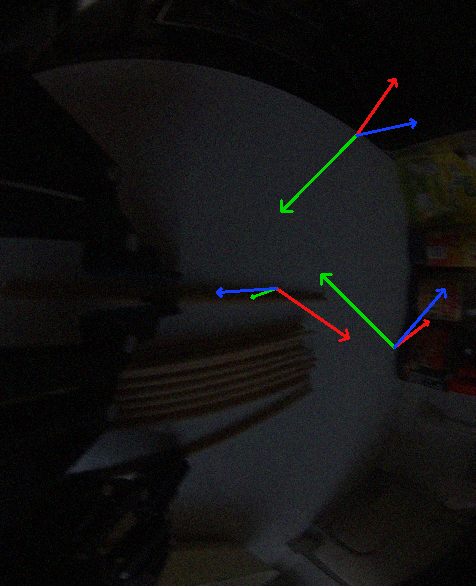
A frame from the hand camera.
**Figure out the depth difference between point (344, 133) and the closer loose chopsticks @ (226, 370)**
0.060 m

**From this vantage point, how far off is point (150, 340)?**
0.126 m

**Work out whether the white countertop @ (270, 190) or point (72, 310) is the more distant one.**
the white countertop @ (270, 190)

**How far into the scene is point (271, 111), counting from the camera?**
0.157 m

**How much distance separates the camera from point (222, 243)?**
0.143 m

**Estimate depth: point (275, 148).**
0.158 m

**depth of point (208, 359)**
0.134 m

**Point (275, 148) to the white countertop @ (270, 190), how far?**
0.045 m

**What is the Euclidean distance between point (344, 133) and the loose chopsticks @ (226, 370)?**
0.297 m

